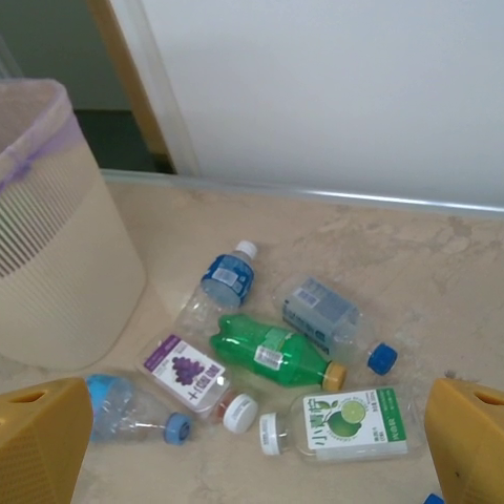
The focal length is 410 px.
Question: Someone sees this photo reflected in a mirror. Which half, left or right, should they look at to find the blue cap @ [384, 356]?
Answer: left

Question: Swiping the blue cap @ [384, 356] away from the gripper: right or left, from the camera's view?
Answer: right

